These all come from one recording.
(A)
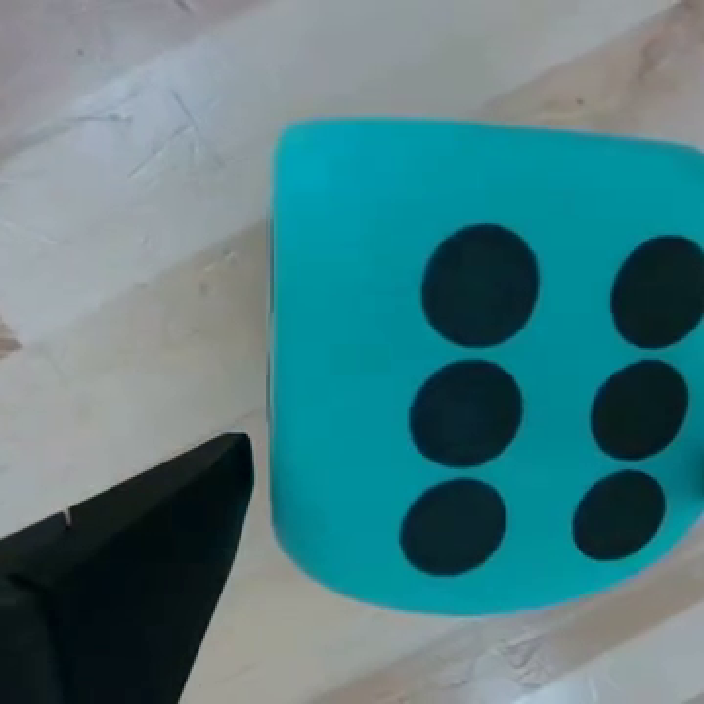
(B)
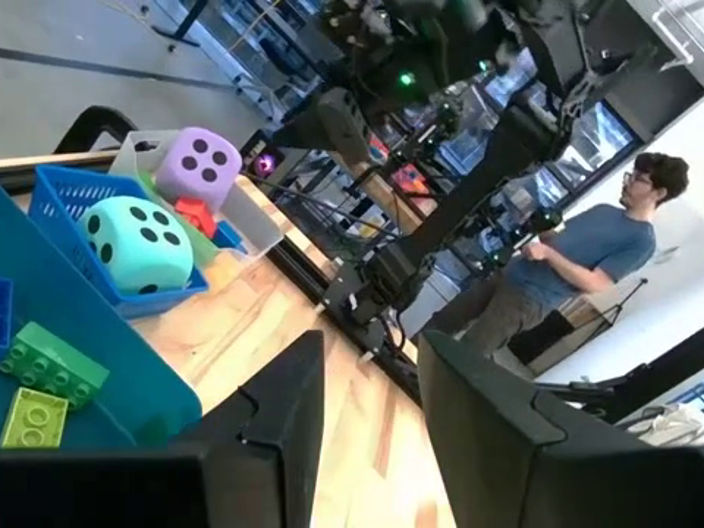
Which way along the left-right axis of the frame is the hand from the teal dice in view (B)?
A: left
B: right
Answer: B
